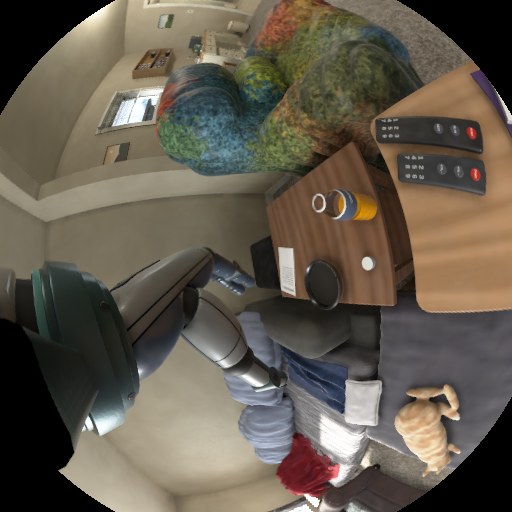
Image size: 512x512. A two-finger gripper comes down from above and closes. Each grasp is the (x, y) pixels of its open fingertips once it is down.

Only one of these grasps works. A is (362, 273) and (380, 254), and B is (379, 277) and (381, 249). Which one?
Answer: A

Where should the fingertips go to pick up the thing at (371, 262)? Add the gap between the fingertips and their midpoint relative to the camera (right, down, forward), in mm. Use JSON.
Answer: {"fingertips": [[366, 252], [373, 273]], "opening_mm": 56, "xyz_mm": [287, 17, 379]}

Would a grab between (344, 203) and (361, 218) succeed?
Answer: Yes

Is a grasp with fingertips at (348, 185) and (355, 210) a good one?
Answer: No

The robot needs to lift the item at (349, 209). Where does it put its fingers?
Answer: [[347, 185], [349, 224]]

